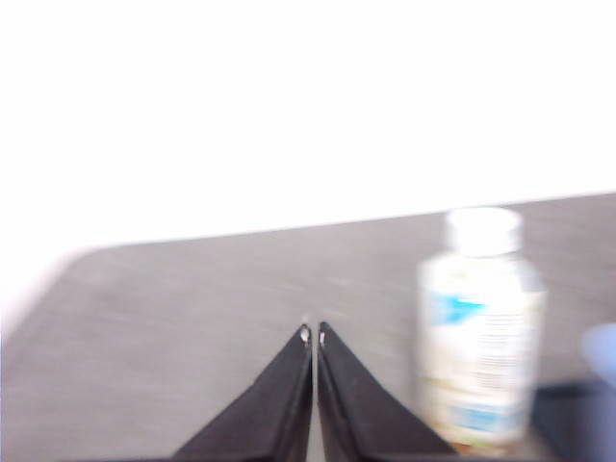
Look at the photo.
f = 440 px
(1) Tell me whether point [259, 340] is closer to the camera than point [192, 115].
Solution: Yep.
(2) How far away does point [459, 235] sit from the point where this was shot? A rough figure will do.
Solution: 27 cm.
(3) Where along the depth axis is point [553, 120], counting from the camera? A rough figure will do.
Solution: 71 cm.
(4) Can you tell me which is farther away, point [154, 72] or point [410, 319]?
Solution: Point [154, 72].
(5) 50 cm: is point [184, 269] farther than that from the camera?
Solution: Yep.
